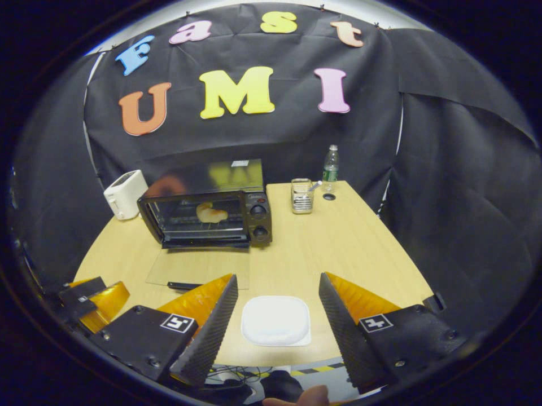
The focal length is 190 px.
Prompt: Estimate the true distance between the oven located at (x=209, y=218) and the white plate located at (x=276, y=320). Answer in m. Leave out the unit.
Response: 0.343

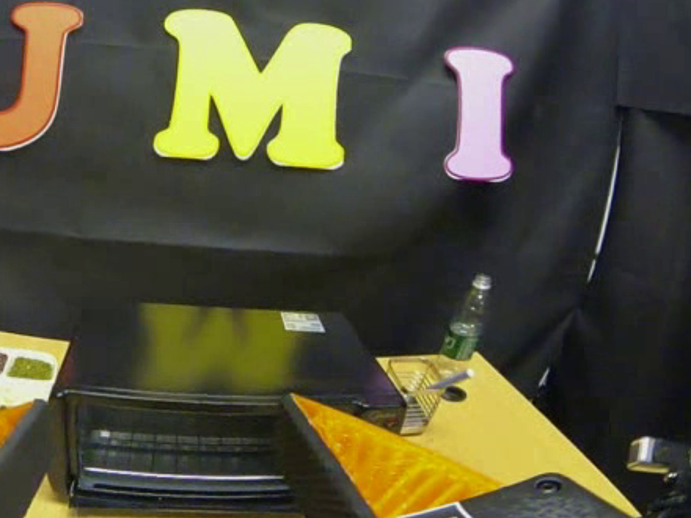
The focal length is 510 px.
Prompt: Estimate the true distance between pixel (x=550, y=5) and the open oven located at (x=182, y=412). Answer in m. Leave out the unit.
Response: 1.096

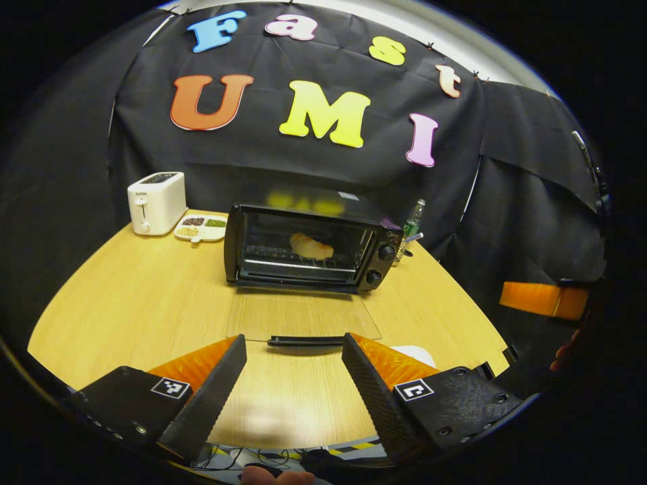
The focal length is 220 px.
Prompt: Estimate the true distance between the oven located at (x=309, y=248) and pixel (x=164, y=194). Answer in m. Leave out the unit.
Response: 0.405

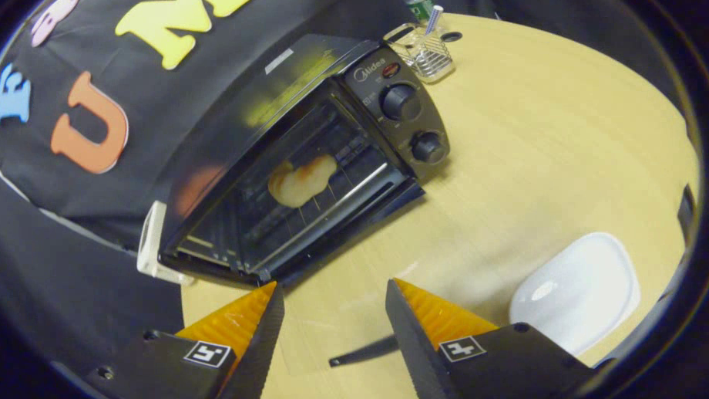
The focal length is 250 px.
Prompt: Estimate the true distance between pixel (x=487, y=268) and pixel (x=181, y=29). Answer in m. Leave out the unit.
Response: 0.835

